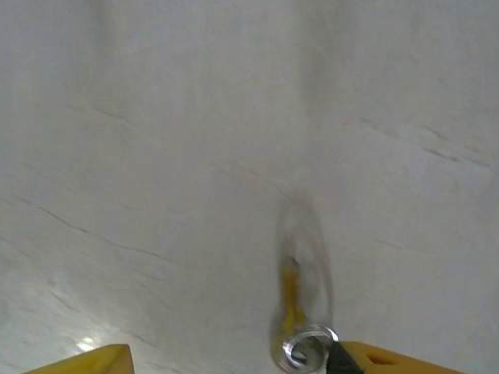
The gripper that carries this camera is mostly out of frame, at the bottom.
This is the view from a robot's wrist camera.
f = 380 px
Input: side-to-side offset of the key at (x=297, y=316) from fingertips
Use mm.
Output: 19 millimeters to the right
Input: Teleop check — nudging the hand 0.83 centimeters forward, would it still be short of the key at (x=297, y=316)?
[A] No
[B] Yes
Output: B
